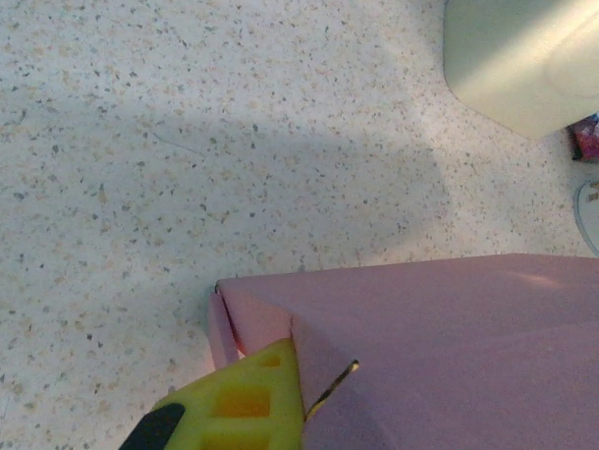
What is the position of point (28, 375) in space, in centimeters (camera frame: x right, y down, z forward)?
(-10.4, 5.8, 14.5)

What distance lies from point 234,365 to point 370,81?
0.787 ft

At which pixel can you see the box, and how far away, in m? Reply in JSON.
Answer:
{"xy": [458, 354], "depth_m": 0.066}

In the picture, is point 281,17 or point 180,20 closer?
point 180,20

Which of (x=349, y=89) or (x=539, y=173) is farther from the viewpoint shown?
(x=539, y=173)

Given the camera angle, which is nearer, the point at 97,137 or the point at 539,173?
the point at 97,137

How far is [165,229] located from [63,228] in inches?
1.66

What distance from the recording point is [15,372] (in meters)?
0.14

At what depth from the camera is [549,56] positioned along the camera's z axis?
250mm

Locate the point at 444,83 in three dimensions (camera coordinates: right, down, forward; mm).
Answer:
(116, -114, 304)

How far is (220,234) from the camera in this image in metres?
0.19

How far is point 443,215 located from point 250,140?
0.461 ft

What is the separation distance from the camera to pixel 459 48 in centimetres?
29.8

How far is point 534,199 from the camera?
0.31 m

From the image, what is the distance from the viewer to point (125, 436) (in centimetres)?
15.2

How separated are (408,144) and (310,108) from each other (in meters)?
0.08

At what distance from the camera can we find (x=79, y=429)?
0.15 metres

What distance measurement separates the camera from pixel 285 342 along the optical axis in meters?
0.09
